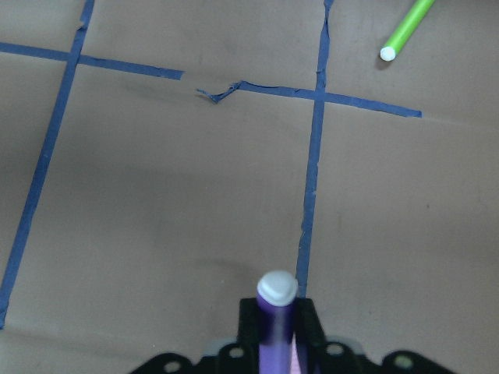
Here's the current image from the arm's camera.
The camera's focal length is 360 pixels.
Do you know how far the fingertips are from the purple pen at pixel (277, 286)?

2.7 cm

